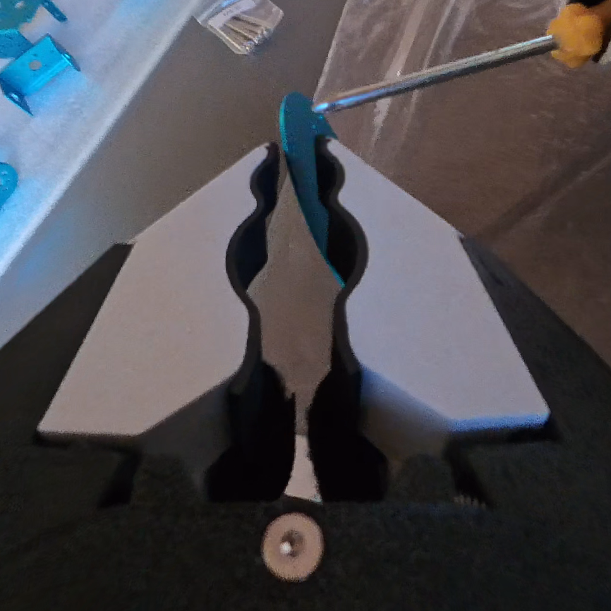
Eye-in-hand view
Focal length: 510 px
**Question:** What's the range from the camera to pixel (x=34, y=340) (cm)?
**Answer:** It's roughly 7.9cm from the lens.

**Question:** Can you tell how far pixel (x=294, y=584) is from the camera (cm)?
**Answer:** I'd estimate 5.5cm.

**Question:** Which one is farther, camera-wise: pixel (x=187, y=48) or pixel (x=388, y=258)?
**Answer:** That's pixel (x=187, y=48).

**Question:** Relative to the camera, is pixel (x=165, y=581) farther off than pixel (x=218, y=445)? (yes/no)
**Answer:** No.

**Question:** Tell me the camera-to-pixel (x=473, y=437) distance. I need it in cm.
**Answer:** Roughly 6.9cm.

